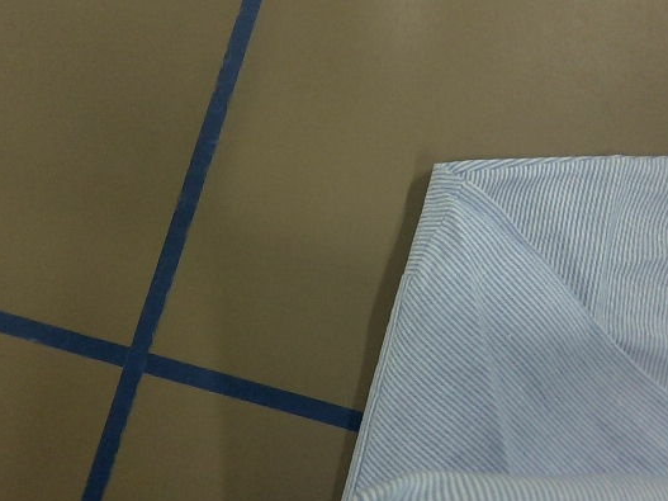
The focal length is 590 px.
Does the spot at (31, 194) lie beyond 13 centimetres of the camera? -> yes
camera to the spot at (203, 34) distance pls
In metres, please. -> roughly 0.309 metres
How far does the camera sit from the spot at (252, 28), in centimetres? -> roughly 31.2 centimetres
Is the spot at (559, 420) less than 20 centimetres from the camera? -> no
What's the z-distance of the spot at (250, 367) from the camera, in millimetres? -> roughly 294 millimetres
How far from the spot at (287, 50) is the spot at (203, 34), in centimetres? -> roughly 4.5 centimetres
